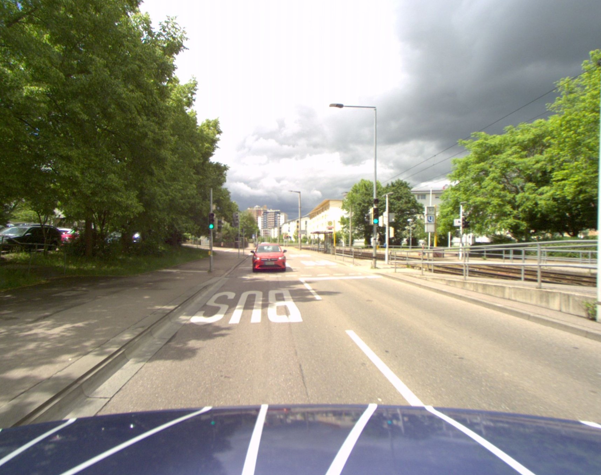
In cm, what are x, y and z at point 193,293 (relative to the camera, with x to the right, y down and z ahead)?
(-328, 167, 928)

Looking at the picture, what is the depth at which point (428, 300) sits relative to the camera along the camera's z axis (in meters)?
9.30

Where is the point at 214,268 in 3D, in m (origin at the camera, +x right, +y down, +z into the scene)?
(-5.23, 1.84, 18.45)

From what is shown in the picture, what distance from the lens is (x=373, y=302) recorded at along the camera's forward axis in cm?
909

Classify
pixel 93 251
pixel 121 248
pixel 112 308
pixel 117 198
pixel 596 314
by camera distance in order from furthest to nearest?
pixel 121 248 → pixel 93 251 → pixel 117 198 → pixel 112 308 → pixel 596 314

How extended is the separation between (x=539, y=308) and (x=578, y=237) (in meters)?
26.5

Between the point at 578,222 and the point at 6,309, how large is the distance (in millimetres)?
33275

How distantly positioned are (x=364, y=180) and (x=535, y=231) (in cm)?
3634

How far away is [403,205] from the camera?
52.3 m

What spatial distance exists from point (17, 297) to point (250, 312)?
6481mm

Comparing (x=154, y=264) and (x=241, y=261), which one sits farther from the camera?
(x=241, y=261)

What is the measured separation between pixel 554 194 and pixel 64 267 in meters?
28.5

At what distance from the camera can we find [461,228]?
24.4m

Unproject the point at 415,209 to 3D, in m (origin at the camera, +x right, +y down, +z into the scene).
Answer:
(18.49, -4.61, 55.59)

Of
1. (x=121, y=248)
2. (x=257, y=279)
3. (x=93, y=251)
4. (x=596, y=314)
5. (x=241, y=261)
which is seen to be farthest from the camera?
(x=241, y=261)

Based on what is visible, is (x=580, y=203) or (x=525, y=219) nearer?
(x=580, y=203)

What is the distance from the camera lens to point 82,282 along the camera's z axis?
10.9 m

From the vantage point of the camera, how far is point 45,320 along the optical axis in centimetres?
574

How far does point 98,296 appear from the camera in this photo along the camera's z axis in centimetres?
839

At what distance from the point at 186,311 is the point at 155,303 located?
3.25ft

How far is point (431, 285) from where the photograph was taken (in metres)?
10.7

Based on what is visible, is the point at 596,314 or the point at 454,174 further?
the point at 454,174

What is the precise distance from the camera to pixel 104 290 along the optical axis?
9363mm
